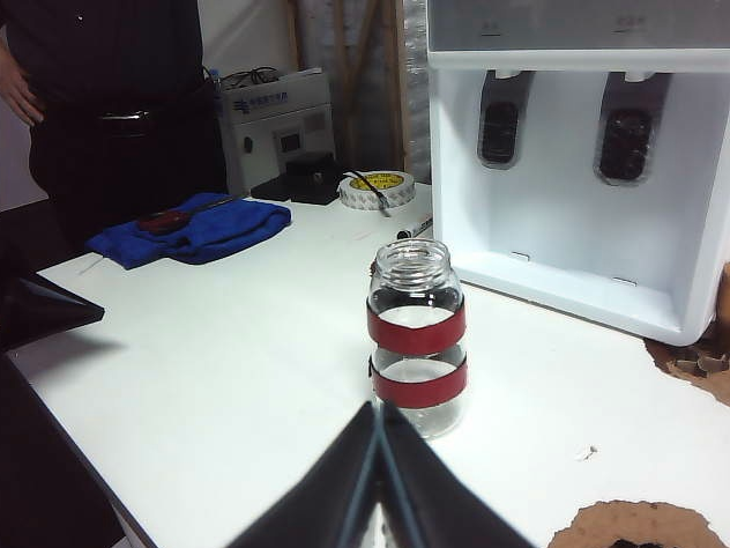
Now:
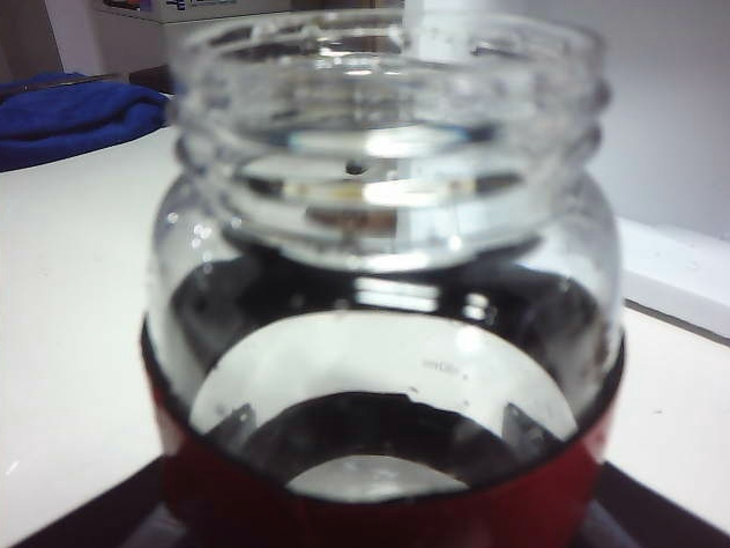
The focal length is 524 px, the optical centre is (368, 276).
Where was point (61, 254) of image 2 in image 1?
[269, 303]
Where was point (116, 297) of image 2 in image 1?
[305, 320]
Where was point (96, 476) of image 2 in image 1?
[328, 381]
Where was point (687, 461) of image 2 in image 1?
[562, 364]
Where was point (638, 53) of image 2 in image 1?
[542, 190]
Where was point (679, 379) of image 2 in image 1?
[568, 336]
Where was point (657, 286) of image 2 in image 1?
[561, 296]
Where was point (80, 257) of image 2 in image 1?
[279, 303]
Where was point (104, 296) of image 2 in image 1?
[300, 320]
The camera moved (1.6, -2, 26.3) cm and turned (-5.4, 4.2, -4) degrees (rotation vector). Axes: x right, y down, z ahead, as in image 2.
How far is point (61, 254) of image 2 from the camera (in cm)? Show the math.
In image 1: (269, 303)
Lens distortion: small
With the camera's turn undone = (269, 303) rotated by (5.4, -4.2, 4) degrees = (229, 245)
Disparity in x = 229 - 61 = 168 px
Pixels from centre = 229 - 368 = -139 px
Depth = (focal length * move right - pixels from centre * move ahead) / disparity = (524 * 1.6 - (-139) * 26.3) / 168 = (838.4 - (-3655.7)) / 168 = 4494.1 / 168 = 26.8 cm
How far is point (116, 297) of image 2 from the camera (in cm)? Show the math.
In image 1: (305, 320)
Lens distortion: small
With the camera's turn undone = (305, 320) rotated by (5.4, -4.2, 4) degrees = (265, 265)
Disparity in x = 265 - 116 = 149 px
Pixels from centre = 265 - 368 = -103 px
Depth = (focal length * move right - pixels from centre * move ahead) / disparity = (524 * 1.6 - (-103) * 26.3) / 149 = (838.4 - (-2708.9)) / 149 = 3547.3 / 149 = 23.8 cm
